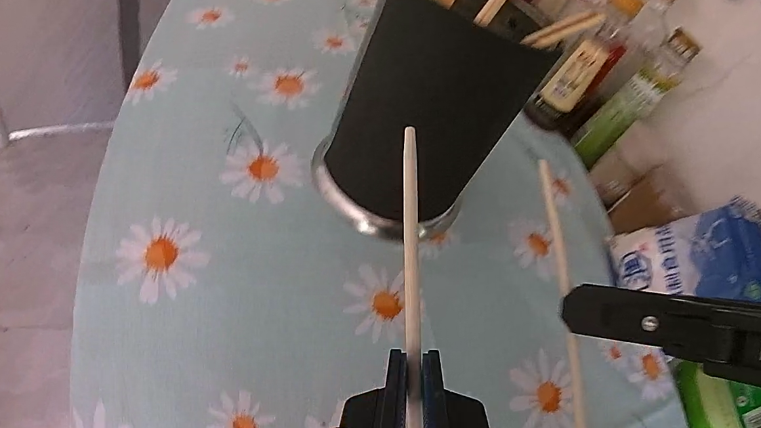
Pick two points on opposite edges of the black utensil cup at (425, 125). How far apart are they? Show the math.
Real span ≈ 9.7 cm
Endpoints: (346, 86), (488, 156)
Span in pixels = √((488 − 346)² + (156 − 86)²) = 158 px
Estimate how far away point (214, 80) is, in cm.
30.2
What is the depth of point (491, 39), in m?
0.165
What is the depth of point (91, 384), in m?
0.162
